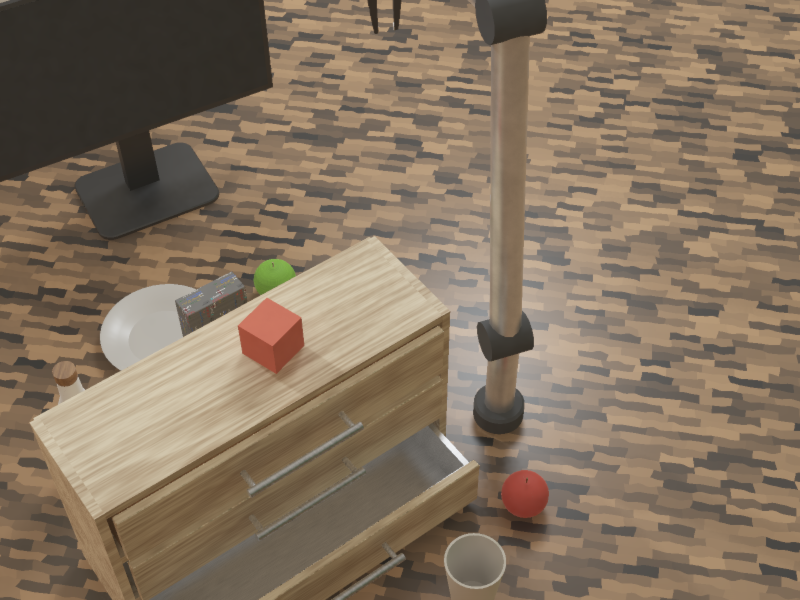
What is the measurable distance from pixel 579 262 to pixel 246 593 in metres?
0.79

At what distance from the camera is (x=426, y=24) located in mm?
2486

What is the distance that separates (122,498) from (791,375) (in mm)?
1051

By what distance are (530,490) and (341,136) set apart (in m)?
0.84

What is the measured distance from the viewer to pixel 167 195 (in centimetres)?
216.2

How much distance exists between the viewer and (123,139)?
6.840ft

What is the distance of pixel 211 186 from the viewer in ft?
7.14

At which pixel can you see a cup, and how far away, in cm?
(474, 567), 166.4 cm

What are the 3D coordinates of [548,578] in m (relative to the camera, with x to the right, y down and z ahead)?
(0.202, 0.379, 1.691)

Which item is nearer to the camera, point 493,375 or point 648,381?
point 493,375

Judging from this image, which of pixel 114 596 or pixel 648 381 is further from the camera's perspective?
pixel 648 381

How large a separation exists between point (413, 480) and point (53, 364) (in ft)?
1.98

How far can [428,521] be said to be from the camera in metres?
1.70

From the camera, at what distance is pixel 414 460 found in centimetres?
179.8

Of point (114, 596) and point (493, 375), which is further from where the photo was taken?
point (493, 375)

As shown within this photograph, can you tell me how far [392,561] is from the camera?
1.64 m

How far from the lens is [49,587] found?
168.8cm

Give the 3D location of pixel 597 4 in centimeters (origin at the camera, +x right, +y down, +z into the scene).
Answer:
(40.1, -60.0, 252.4)
